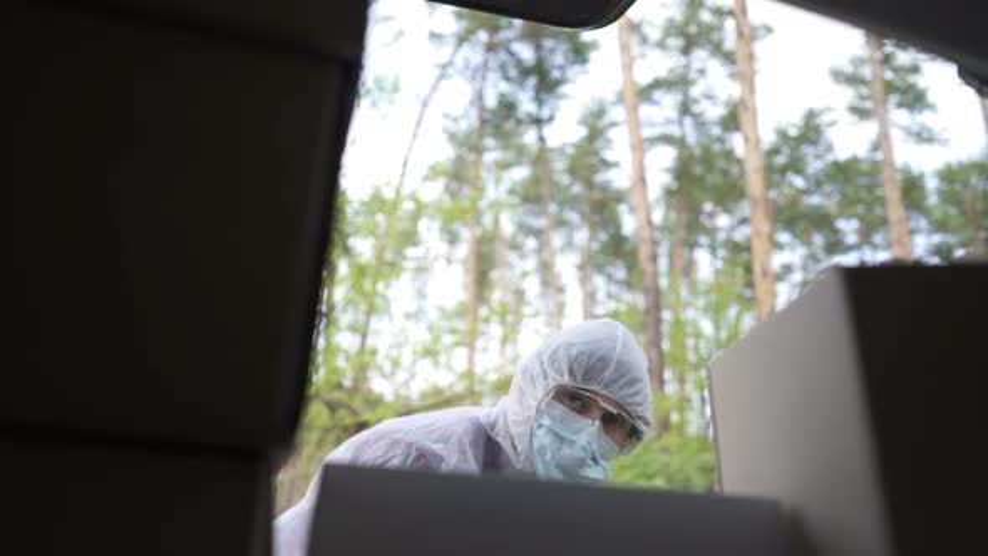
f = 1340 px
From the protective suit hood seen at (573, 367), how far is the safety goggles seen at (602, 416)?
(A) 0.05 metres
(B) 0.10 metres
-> B
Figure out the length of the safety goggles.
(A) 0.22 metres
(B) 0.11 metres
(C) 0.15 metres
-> C
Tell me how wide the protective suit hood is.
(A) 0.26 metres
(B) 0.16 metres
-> A
